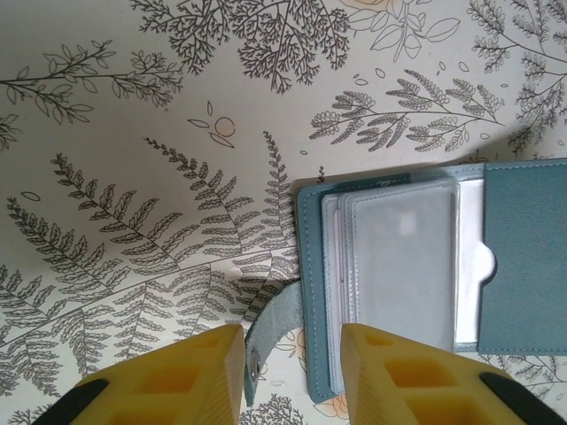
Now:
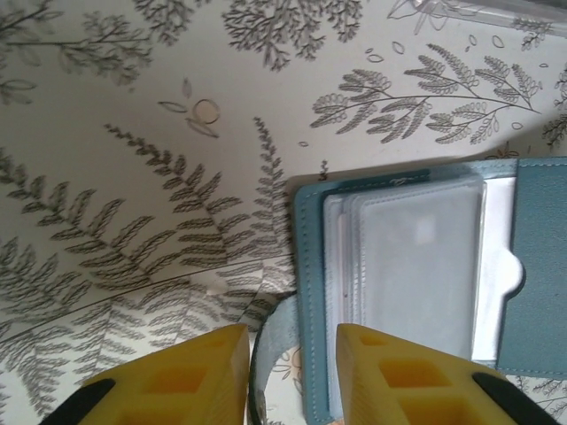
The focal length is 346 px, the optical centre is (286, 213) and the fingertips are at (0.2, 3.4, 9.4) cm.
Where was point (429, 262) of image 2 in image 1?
[412, 252]
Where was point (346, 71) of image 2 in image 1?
[338, 92]
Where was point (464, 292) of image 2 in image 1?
[445, 279]
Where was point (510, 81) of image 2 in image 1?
[476, 98]
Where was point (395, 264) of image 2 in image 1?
[383, 253]
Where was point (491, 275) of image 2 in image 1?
[468, 265]
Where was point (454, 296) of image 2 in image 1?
[435, 282]
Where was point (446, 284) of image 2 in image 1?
[429, 272]
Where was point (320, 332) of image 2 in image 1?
[321, 314]
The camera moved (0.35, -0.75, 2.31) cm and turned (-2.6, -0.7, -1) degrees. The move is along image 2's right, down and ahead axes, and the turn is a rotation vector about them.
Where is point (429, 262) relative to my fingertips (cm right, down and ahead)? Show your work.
Match in image 1: (412, 252)
Lens distortion: small
Without the rotation = (412, 252) rotated by (2.6, 0.7, 1) degrees = (416, 239)
Parallax in y = 239 − 262 = -23 px
Pixels from centre = 239 − 213 = 26 px
Depth = (focal length × move down − pixels from centre × move ahead) / parallax = (346 × (-0.75) − 26 × 2.31) / (-23) = (-259.5 − 60.06) / (-23) = -319.56 / (-23) = 13.9 cm
Right of the camera = (x − centre x) × depth / focal length = (429 − 286) × 13.9 / 346 = 5.7 cm
Down from the camera = (y − centre y) × depth / focal length = (262 − 213) × 13.9 / 346 = 2.0 cm
Offset = (right, down, depth) − fingertips = (5.7, 2.0, 13.9) − (0.2, 3.4, 9.4) = (5.5, -1.4, 4.5) cm
Between the fingers? no
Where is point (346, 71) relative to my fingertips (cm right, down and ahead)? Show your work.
Match in image 1: (338, 92)
Lens distortion: small
Without the rotation = (338, 92) rotated by (2.6, 0.7, 1) degrees = (346, 75)
Parallax in y = 75 − 71 = 4 px, too small to triangulate
Estimated depth ≈ 11.7 cm
Right of the camera = (x − centre x) × depth / focal length = (346 − 286) × 11.7 / 346 = 2.0 cm
Down from the camera = (y − centre y) × depth / focal length = (71 − 213) × 11.7 / 346 = -4.8 cm
Offset = (right, down, depth) − fingertips = (2.0, -4.8, 11.7) − (0.2, 3.4, 9.4) = (1.8, -8.2, 2.3) cm
Between the fingers? no
